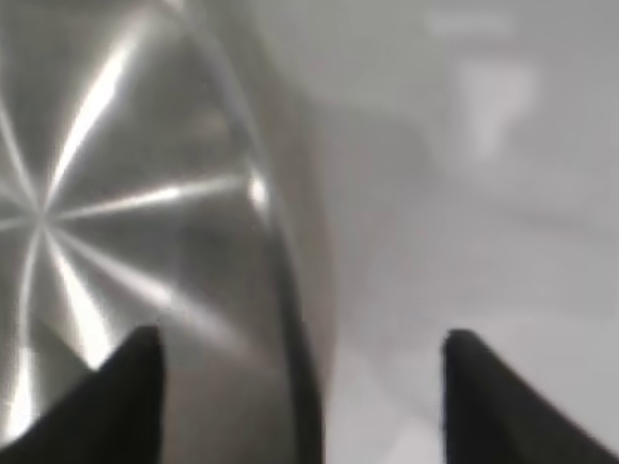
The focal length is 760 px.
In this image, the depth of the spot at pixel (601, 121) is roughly 16.1 centimetres.
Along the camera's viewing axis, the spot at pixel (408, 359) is 18.2 centimetres out.
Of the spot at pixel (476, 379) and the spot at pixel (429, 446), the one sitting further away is the spot at pixel (429, 446).
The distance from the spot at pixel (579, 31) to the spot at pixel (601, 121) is 2.0 centimetres.
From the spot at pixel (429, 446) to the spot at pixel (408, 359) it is 2.1 centimetres.
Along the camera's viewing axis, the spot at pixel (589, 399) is 17.0 centimetres out.
